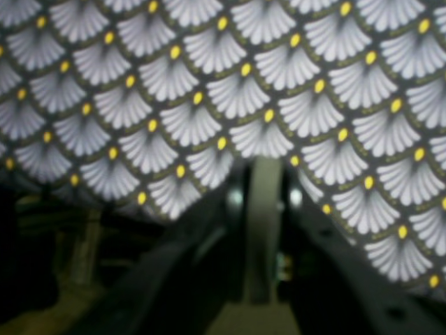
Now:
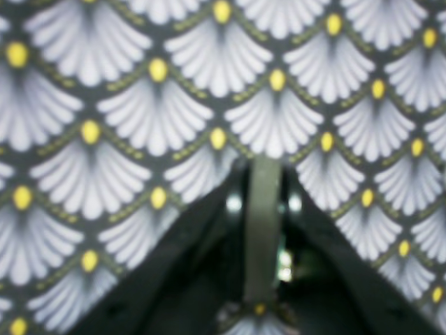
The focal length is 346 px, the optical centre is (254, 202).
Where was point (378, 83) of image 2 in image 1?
out of view
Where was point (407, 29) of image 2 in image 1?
out of view
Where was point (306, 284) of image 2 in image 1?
on the gripper
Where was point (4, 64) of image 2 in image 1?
out of view
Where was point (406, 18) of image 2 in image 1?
out of view
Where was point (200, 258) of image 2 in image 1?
on the gripper
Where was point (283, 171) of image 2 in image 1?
on the gripper
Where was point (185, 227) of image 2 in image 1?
on the gripper
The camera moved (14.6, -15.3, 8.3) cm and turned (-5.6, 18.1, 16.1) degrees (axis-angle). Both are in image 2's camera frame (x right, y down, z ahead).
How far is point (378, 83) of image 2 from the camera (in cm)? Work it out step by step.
In image 1: out of view, so can't triangulate
Depth by eye ≈ 12.2 cm
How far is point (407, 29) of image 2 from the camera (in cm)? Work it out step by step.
In image 1: out of view, so can't triangulate
Depth by eye ≈ 12.2 cm
